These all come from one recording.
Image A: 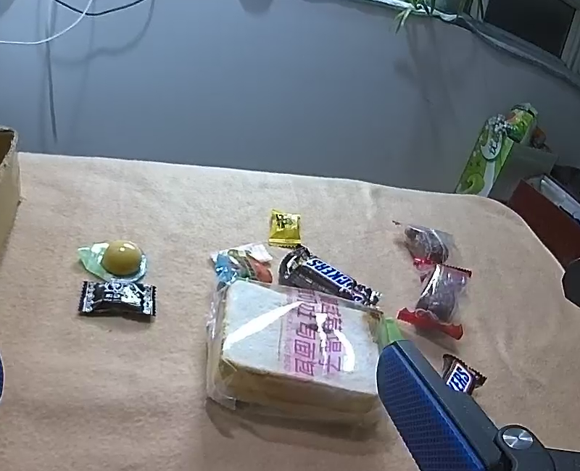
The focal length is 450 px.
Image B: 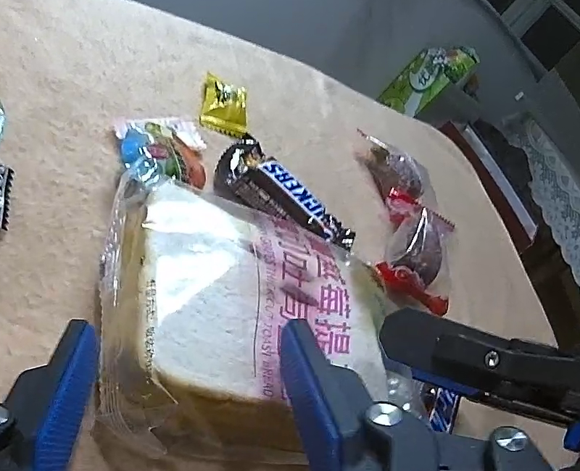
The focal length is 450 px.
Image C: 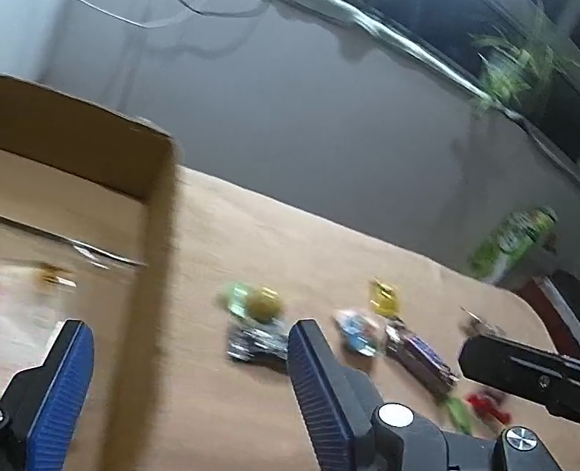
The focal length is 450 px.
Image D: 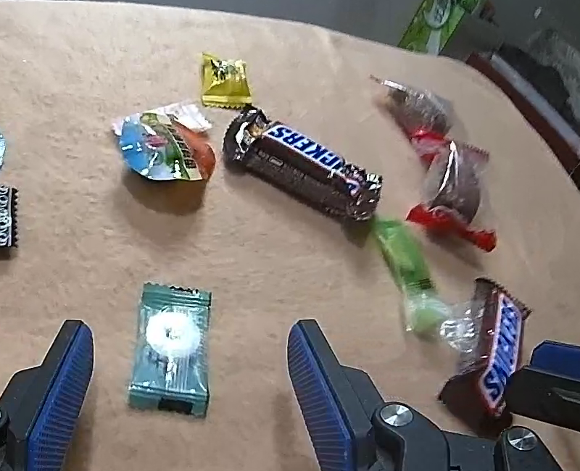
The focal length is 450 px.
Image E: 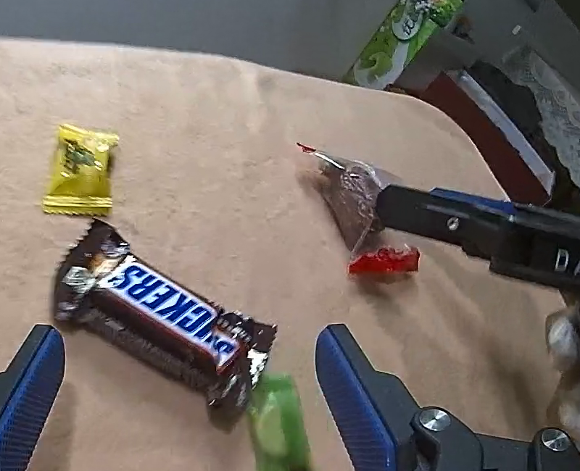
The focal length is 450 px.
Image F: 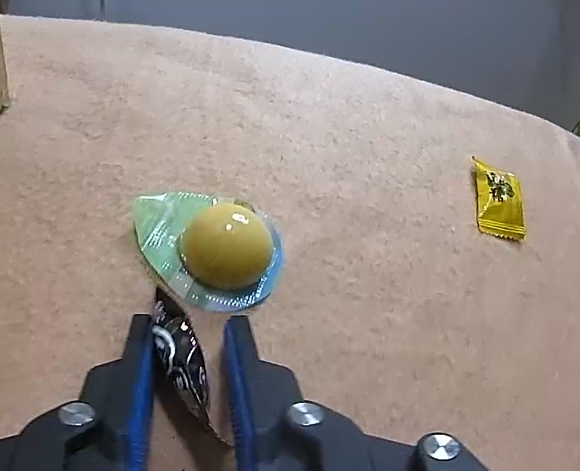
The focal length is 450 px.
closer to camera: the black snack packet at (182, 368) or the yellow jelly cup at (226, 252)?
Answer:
black snack packet
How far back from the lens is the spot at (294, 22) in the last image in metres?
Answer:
0.610
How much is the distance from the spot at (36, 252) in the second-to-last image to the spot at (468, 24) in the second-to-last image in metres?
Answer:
0.962
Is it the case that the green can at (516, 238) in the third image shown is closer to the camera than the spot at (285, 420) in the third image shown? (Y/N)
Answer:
N.
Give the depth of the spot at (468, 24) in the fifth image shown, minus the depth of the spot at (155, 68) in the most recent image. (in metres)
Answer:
0.641
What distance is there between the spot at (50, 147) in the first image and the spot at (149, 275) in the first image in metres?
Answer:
0.617
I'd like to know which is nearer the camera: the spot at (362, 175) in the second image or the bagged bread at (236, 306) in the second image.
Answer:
bagged bread at (236, 306) in the second image
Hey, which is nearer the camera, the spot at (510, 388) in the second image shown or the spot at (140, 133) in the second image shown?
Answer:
spot at (510, 388) in the second image shown
